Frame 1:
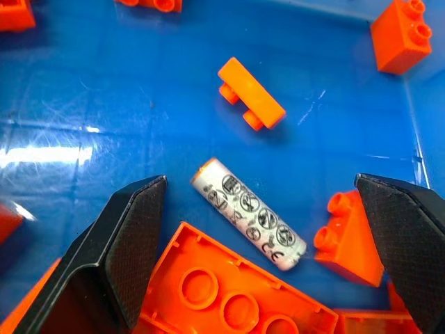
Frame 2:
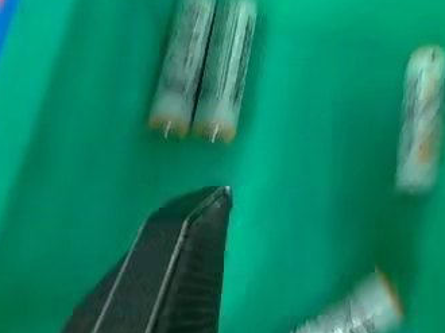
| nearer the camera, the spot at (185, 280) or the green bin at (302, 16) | spot at (185, 280) |
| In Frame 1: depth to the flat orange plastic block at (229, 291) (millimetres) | 94 |
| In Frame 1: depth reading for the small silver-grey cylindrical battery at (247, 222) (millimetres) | 101 |
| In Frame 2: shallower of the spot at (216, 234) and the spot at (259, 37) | spot at (216, 234) |
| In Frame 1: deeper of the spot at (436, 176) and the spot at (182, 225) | spot at (436, 176) |
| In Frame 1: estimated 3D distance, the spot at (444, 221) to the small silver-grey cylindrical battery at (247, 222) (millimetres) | 57 |
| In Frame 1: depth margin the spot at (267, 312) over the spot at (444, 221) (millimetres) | 31 |
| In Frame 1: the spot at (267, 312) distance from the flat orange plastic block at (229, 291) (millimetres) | 16 |
